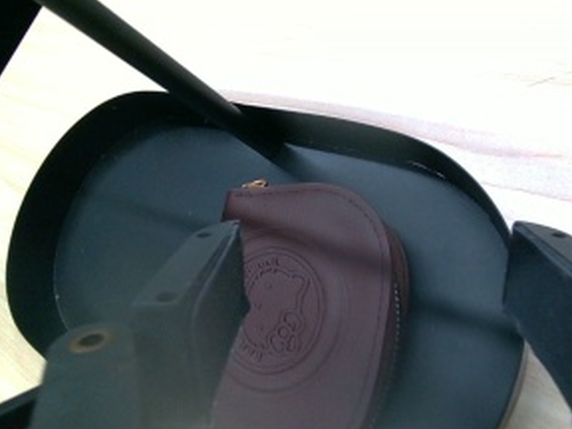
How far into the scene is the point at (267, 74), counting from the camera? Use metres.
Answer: 0.260 m
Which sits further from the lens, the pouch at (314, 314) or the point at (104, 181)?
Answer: the point at (104, 181)
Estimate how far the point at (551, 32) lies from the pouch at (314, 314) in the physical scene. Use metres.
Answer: 0.157 m
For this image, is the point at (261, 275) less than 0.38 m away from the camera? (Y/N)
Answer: Y
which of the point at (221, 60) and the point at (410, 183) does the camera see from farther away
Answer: the point at (221, 60)
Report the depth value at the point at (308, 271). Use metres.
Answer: 0.162 m
